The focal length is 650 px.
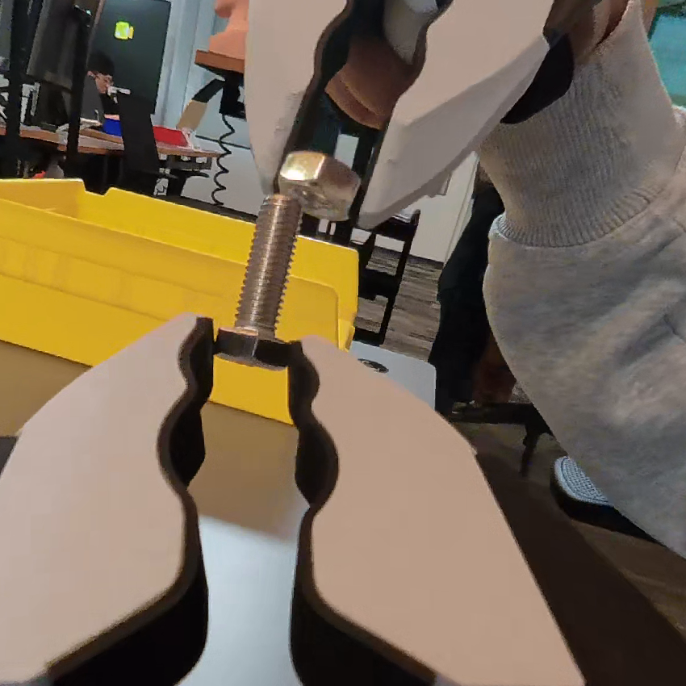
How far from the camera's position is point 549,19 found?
0.516 feet

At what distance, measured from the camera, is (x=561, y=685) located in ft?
0.213

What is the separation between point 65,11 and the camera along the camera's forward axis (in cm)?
134.0

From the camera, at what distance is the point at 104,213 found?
60.8 cm

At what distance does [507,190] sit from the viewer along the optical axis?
0.288 m

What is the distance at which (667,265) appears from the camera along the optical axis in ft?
0.940

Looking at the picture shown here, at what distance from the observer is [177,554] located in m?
0.074

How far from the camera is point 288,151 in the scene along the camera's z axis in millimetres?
148

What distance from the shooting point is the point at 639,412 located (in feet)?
1.019
